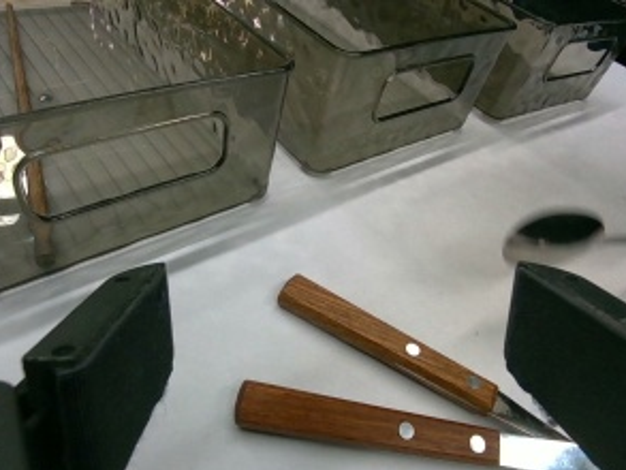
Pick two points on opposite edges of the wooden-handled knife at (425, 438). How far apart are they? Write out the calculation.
True size ≈ 1.4 cm
Opposite edges: (422, 455), (429, 417)
Apparent size = √((429 − 422)² + (455 − 417)²) = 39 px
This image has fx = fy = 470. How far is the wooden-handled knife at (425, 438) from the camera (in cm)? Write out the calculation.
Depth = focal length × true size / apparent size = 470 × 1.4 / 39 = 16.9 cm
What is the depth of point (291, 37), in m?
0.239
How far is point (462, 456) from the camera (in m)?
0.169
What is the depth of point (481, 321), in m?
0.227
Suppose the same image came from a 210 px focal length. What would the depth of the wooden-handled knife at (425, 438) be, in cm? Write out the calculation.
Depth = focal length × true size / apparent size = 210 × 1.4 / 39 = 7.5 cm
